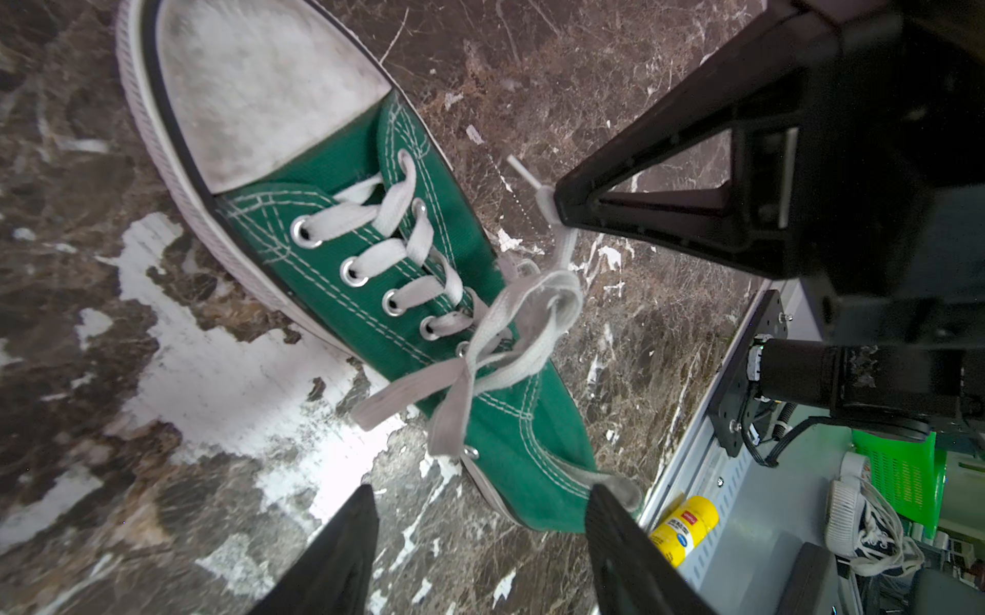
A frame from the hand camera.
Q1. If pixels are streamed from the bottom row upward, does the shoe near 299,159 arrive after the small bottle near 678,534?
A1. Yes

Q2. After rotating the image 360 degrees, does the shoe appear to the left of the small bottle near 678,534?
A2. Yes

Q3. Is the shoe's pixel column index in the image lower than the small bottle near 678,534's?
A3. Yes

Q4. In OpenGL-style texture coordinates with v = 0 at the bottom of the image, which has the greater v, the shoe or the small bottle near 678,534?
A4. The shoe

